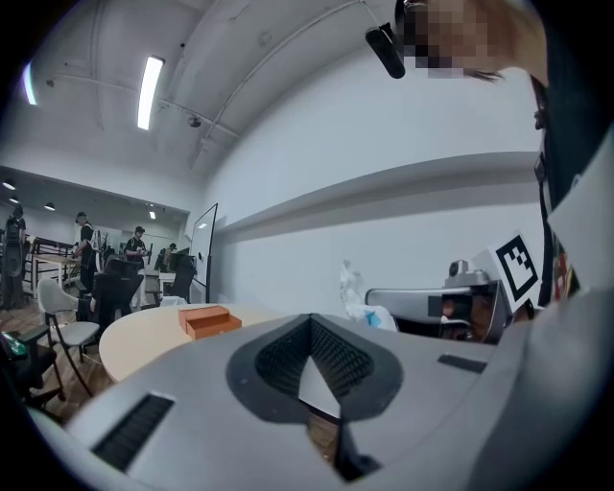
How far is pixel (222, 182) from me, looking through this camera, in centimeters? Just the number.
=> 190.0
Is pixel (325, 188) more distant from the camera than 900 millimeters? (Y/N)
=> N
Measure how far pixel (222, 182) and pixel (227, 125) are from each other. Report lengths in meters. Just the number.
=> 0.953
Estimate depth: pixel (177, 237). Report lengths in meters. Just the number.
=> 4.674
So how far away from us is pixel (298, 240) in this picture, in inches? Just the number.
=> 38.9
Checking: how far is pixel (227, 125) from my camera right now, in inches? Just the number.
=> 66.9
